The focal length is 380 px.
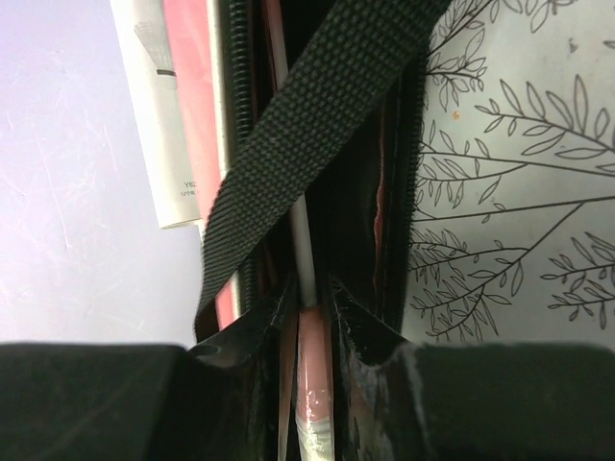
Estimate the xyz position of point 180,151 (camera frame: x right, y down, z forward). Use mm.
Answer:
(-159, -101, 456)

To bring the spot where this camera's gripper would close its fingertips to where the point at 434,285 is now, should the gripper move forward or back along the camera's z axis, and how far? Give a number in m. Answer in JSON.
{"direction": "back", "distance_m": 0.033}

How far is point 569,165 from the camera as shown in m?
0.073

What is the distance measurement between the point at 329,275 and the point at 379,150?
49 mm

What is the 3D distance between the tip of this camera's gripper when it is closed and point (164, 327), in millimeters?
630

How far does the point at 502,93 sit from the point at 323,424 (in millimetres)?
127

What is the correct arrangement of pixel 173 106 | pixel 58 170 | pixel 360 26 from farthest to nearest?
1. pixel 58 170
2. pixel 173 106
3. pixel 360 26

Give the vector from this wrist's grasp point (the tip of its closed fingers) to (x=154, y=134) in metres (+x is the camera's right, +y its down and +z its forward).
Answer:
(-0.187, -0.139, 0.300)

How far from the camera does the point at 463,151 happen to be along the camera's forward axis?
0.313 feet

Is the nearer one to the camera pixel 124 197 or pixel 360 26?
pixel 360 26

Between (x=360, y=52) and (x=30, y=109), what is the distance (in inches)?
28.25

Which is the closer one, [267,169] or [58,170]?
[267,169]

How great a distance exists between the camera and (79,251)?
2.094 ft

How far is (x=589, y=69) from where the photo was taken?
0.066 meters

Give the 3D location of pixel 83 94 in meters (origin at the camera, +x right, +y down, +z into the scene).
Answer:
(-0.388, -0.238, 0.632)

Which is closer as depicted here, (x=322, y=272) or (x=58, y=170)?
(x=322, y=272)

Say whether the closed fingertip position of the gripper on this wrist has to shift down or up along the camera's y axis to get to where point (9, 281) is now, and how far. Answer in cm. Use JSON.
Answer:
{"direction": "down", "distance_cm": 5.7}

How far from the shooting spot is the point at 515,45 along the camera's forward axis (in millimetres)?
77

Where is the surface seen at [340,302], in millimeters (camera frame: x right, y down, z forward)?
(9, 20, 110)

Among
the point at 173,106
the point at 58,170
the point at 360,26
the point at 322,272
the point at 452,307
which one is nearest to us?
the point at 360,26

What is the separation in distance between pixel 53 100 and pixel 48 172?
0.120 metres

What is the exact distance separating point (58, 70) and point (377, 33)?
726mm

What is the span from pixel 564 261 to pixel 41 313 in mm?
750

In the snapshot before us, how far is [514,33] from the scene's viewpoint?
0.077 m

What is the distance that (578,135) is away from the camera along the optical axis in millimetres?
70

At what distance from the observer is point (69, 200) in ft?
2.067

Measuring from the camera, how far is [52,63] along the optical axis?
61.4cm
